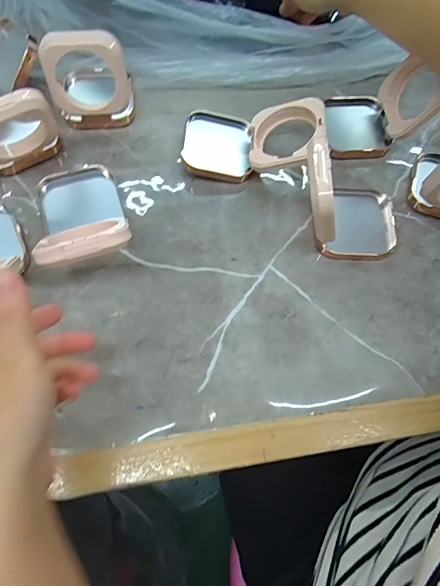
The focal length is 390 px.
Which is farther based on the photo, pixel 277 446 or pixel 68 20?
pixel 68 20

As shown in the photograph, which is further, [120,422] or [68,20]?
[68,20]

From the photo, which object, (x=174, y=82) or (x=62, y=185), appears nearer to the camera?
(x=62, y=185)

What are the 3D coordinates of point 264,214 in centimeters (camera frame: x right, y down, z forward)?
(4.5, -8.1, 40.2)

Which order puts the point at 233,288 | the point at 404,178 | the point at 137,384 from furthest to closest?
1. the point at 404,178
2. the point at 233,288
3. the point at 137,384

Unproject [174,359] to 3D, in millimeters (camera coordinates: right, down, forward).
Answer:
(-40, 59, 345)

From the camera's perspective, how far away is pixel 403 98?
1.536 feet

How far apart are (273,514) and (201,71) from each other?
0.47 metres

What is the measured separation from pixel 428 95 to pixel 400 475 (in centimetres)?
41.6

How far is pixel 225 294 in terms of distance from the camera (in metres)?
0.37

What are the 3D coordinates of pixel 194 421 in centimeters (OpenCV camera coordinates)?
(-2.1, 10.6, 32.3)

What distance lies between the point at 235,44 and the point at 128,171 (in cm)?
17.8

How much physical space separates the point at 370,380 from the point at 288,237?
0.507ft

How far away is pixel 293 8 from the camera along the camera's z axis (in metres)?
0.45

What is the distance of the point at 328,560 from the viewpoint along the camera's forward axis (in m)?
0.32

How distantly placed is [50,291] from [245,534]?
0.29 m

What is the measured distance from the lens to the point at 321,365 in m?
0.35

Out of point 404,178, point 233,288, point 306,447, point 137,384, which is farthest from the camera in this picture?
point 404,178

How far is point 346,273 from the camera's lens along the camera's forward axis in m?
0.38

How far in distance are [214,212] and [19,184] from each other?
0.667ft

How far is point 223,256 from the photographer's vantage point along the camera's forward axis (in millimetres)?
386

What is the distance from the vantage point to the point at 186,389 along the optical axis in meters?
0.34

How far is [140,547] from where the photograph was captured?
72.9 centimetres
